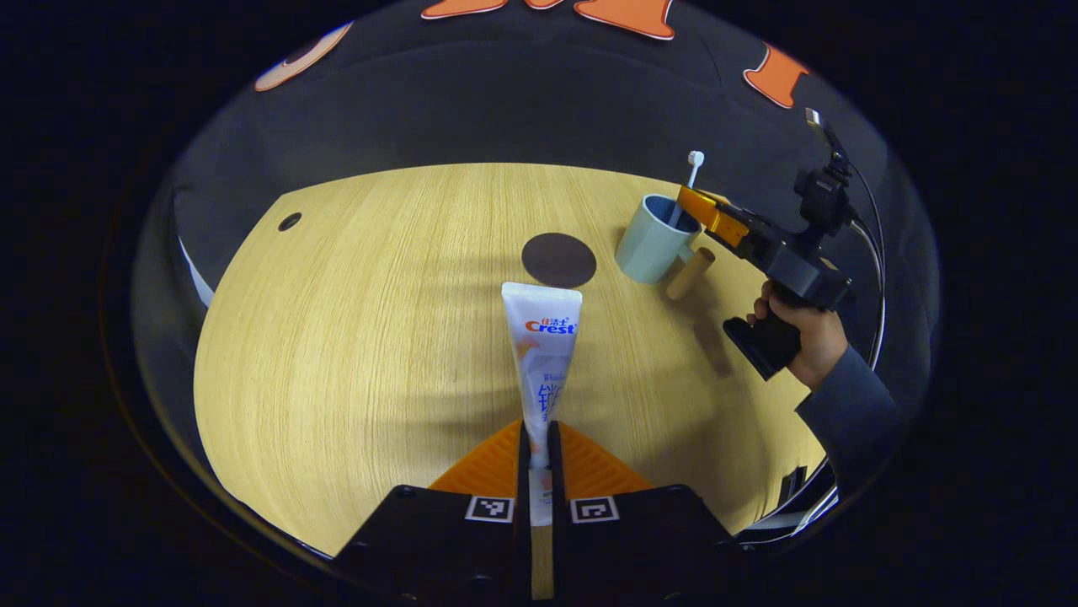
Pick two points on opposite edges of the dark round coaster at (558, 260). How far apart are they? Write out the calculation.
Real size ≈ 10.0 cm
Opposite edges: (521, 254), (596, 265)
Apparent size = √((596 − 521)² + (265 − 254)²) = 76 px
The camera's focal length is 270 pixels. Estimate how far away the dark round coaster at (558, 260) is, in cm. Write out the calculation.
Distance from the camera = focal length × real size ÷ apparent size = 270 × 10.0 ÷ 76 = 35.5 cm
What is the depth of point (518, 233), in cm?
36.4
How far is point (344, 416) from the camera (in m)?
0.200
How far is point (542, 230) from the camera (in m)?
0.373
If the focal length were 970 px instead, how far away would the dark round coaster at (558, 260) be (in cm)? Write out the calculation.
Distance from the camera = focal length × real size ÷ apparent size = 970 × 10.0 ÷ 76 = 127.6 cm
